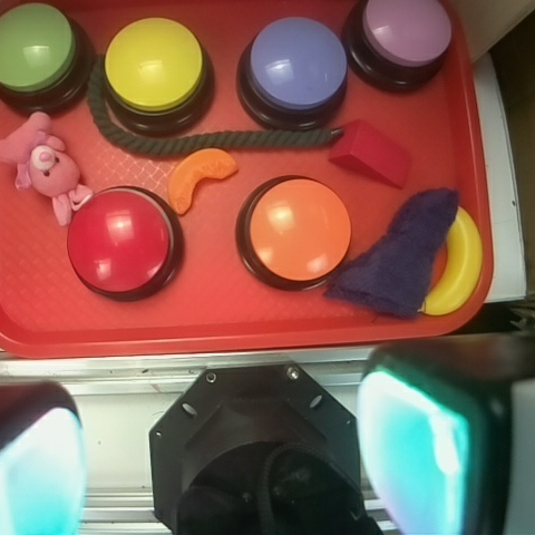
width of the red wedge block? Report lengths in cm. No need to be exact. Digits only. 3
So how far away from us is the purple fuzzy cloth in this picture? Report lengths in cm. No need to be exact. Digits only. 26
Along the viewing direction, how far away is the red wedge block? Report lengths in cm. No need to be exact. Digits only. 27
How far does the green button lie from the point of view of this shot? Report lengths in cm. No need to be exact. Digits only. 25
